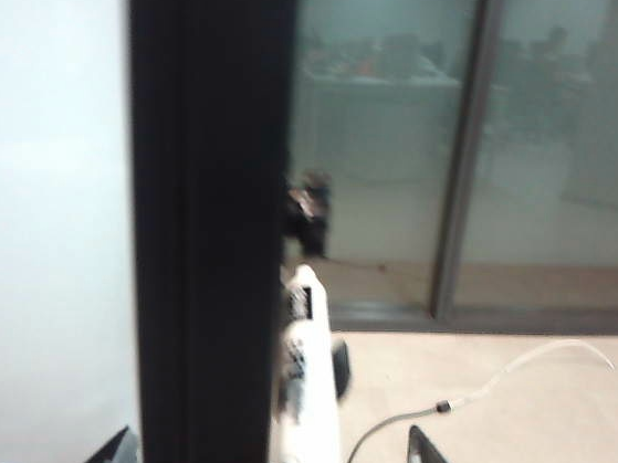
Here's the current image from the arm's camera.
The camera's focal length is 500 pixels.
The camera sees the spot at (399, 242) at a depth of 152.1 cm.
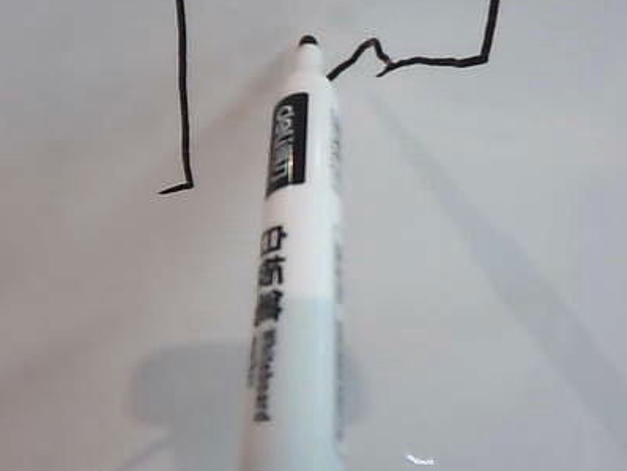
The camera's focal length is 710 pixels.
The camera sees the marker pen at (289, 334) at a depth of 11.1 cm.
